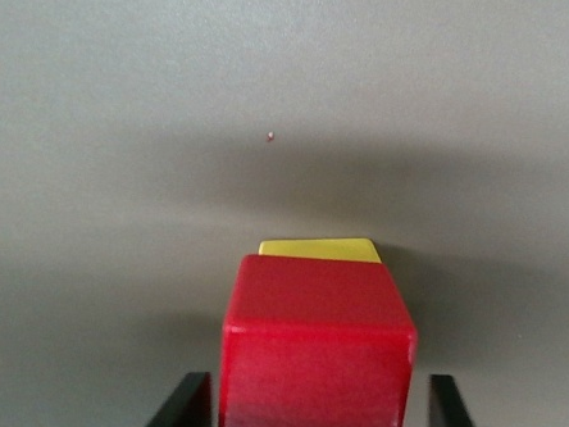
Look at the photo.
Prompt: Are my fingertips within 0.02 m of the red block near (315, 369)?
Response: No

